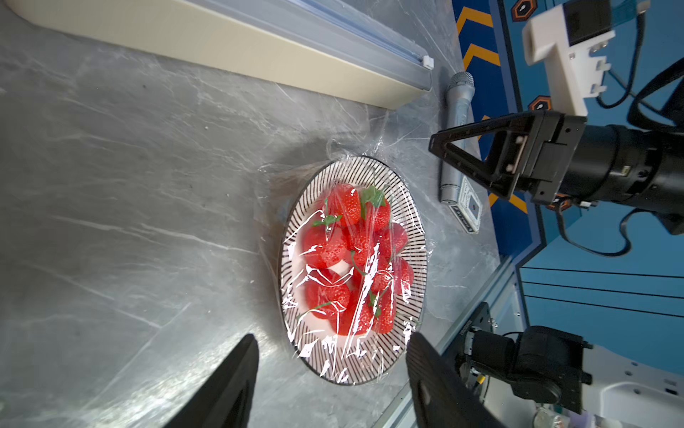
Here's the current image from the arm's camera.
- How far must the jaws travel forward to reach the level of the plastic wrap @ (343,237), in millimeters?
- The plastic wrap @ (343,237) is 120 millimeters ahead.
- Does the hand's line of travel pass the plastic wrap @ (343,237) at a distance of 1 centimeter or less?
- No.
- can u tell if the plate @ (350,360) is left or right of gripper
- Hmm, right.
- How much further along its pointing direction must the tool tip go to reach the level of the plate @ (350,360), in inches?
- The plate @ (350,360): 2.9 inches.
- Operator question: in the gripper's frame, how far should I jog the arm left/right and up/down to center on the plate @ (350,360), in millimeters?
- The sideways and vertical offset from the gripper's axis to the plate @ (350,360) is 14 millimeters to the right and 121 millimeters down.
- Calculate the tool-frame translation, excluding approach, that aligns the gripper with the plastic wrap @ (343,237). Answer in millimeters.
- You'd move 8 millimeters to the right and 29 millimeters down.
